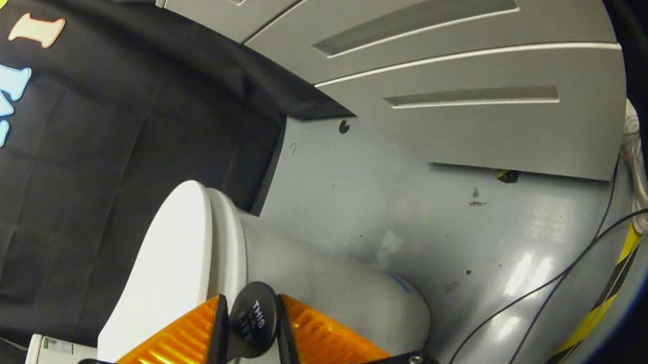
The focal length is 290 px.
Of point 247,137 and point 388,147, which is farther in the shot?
point 247,137

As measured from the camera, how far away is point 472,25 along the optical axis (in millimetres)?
138

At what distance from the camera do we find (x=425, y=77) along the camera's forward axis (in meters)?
0.229

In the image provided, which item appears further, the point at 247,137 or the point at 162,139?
the point at 247,137

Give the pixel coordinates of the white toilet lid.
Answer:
(161, 272)

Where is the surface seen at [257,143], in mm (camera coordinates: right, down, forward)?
(-273, -187, 1176)

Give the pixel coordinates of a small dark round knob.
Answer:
[253,320]

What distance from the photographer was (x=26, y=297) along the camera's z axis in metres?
0.561

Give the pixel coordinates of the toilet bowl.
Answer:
(333, 290)

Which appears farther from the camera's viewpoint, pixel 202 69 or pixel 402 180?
pixel 202 69

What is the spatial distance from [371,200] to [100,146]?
91.7 centimetres

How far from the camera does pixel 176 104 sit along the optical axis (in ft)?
3.165

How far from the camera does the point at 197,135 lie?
1015 millimetres

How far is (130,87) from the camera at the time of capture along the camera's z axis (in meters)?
0.852

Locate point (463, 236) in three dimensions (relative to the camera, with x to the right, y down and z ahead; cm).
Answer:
(25.7, 10.9, 47.8)

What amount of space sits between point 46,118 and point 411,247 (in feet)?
4.020

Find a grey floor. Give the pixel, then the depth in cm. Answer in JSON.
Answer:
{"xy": [475, 237], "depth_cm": 45.8}

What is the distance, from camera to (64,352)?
0.934 ft

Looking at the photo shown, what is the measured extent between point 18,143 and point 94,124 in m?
0.334

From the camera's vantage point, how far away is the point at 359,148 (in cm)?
78.8

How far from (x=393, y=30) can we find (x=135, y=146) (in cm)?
100.1
